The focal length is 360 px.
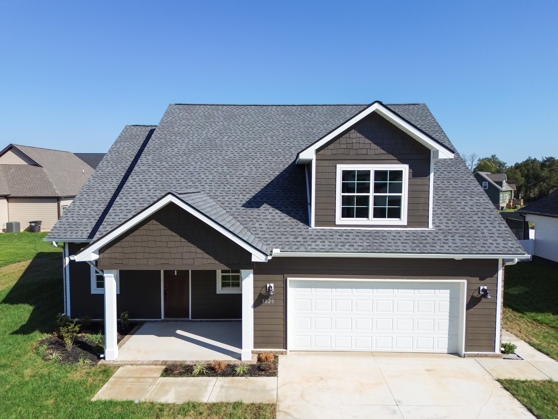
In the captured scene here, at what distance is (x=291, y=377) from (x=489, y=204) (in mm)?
8098

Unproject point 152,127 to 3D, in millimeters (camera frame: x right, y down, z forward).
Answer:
(-5977, -3897, 17062)

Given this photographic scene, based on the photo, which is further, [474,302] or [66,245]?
[66,245]

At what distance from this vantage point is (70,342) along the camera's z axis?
1049cm

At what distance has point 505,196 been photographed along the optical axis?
60531mm

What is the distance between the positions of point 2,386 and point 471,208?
44.1 feet

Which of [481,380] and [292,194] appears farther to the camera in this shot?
[292,194]

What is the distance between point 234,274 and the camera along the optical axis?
41.0 feet

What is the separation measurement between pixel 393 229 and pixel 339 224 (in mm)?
1605

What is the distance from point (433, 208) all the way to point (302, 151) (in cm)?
446

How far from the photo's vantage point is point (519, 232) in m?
22.8

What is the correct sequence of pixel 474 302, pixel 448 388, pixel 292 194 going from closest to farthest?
pixel 448 388 → pixel 474 302 → pixel 292 194

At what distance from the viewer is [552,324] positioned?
12.4m

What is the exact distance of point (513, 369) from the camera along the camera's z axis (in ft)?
30.9

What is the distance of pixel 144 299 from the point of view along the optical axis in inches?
492

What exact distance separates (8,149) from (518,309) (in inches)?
1554

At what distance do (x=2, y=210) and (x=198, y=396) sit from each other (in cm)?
2944

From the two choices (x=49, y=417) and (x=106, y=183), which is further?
(x=106, y=183)

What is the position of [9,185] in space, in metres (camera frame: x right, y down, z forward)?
(-22.40, -1.96, 29.92)

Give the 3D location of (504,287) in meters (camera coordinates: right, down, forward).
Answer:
(10.14, 3.50, 16.20)

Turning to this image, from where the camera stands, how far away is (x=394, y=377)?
8930mm

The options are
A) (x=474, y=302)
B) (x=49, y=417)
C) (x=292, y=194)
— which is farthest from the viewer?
(x=292, y=194)

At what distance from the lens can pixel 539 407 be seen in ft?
25.1
